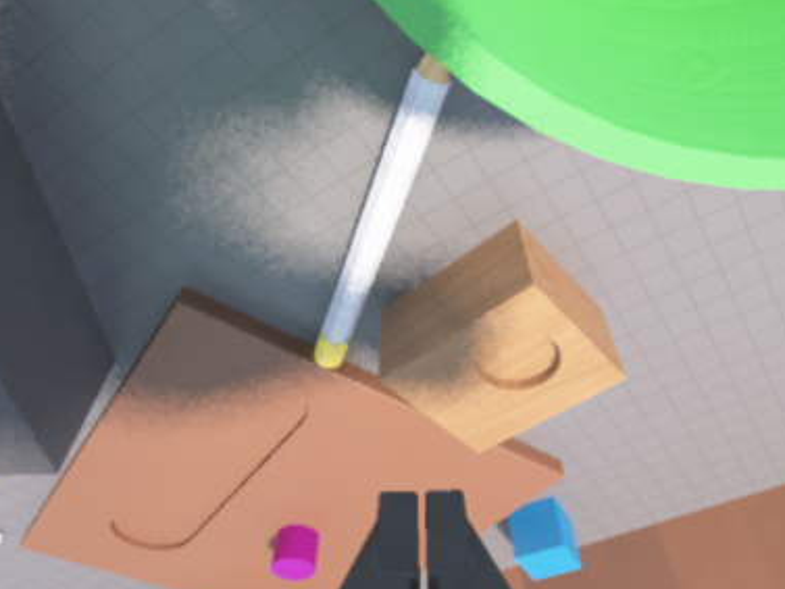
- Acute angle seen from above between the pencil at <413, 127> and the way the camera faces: 16 degrees
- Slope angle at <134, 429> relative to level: 0 degrees
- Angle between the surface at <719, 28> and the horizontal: 85 degrees
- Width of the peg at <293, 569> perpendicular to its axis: 0.8 inches
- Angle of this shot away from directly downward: 41 degrees
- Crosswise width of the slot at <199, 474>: 1.5 inches
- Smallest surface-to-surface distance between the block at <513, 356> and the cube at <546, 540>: 3.7 inches
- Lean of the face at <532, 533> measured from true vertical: 0 degrees
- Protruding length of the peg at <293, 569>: 0.6 inches
